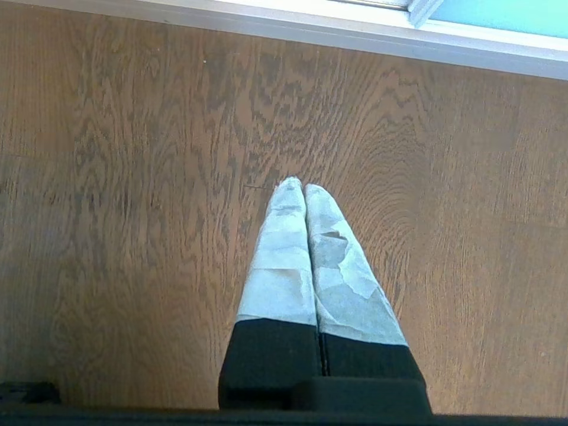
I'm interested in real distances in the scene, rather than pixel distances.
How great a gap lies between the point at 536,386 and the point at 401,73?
535 millimetres

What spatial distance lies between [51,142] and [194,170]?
218mm

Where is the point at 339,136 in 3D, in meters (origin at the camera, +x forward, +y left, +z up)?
(0.572, -0.083, 0.113)

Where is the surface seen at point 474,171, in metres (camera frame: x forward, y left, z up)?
(0.588, -0.288, 0.062)

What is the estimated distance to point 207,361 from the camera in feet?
1.885

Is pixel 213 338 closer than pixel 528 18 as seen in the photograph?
No

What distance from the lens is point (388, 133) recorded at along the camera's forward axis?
22.69 inches

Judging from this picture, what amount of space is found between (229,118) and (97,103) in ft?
0.650

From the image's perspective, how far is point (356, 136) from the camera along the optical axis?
574mm

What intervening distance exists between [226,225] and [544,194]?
490 millimetres

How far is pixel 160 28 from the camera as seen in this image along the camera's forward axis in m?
0.551

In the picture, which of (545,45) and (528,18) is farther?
(545,45)

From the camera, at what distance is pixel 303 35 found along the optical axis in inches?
21.75

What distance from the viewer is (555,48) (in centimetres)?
50.7

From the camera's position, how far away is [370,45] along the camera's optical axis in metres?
0.555

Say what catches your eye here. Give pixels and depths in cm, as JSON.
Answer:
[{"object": "wood floor", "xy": [63, 178], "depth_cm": 55.1}]

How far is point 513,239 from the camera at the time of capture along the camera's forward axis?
599 mm

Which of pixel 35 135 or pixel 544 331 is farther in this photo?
pixel 544 331
